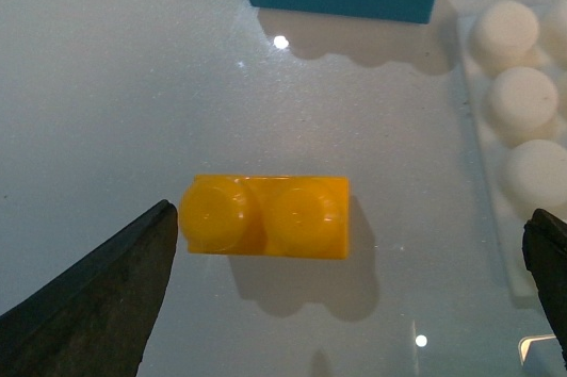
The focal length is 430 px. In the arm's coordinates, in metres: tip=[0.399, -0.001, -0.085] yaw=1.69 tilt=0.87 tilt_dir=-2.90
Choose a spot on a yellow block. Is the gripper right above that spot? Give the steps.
Yellow block: pixel (265, 215)
Going straight down, the gripper lands at: (352, 237)
Error right in the image ≈ -0.030 m
Error up in the image ≈ 0.008 m
Image right, in the arm's axes = (cos(yaw), sin(yaw)) = (cos(1.69), sin(1.69)) = (-0.119, 0.993)
Image up, in the arm's axes = (-sin(yaw), cos(yaw)) = (-0.993, -0.119)
Move = error right × image right + error up × image up = -0.030 × (-0.119, 0.993) + 0.008 × (-0.993, -0.119) = (-0.004, -0.031) m
Target = tip + move = (0.399, -0.001) + (-0.004, -0.031) = (0.395, -0.032) m
Distance to move = √((-0.004)² + (-0.031)²) = 0.031 m
Lined up (within 0.02 m)? 0.031 ≥ 0.02, so no
